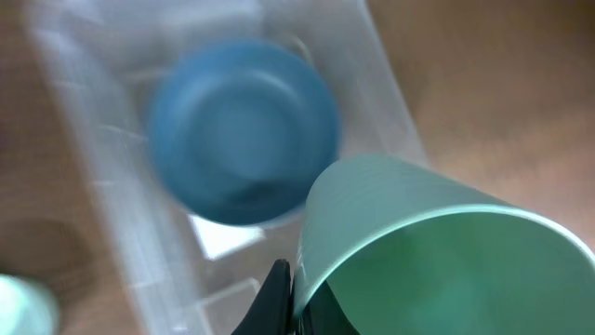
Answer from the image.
**Question:** How far from the camera would you say the spot at (224, 163) is? Answer in a sentence.
**Answer:** The camera is 35.4 cm from the spot at (224, 163).

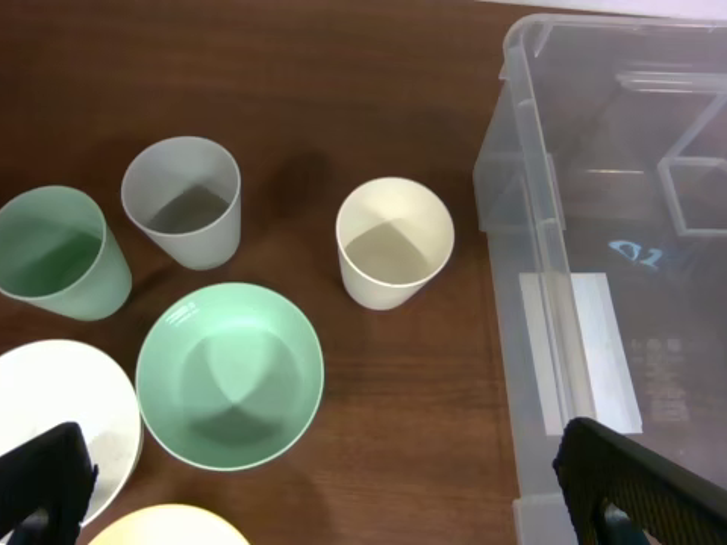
**Question:** How far from the camera would you say the spot at (205, 507) is? Answer in a sentence.
**Answer:** The camera is 32.0 cm from the spot at (205, 507).

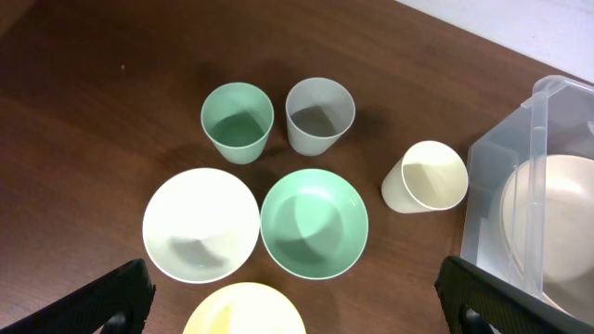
**Question:** How far from the camera would you say the spot at (324, 108) is? Answer in a sentence.
**Answer:** The camera is 39.0 cm from the spot at (324, 108).

